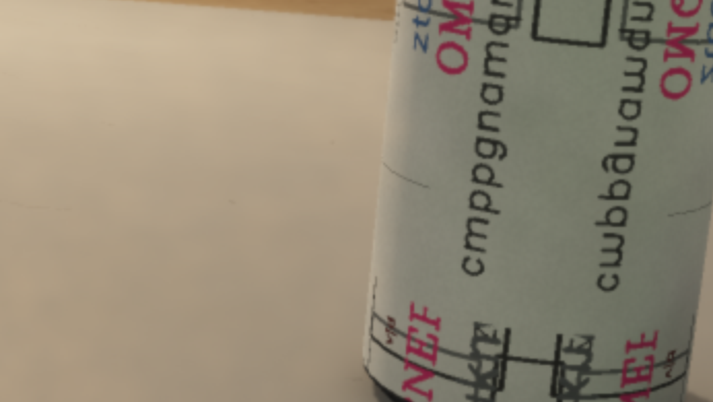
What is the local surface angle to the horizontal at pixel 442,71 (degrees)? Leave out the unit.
90
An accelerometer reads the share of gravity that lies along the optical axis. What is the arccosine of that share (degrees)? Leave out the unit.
76
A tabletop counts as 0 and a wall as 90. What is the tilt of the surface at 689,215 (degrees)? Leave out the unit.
90
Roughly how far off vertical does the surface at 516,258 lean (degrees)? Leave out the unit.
0
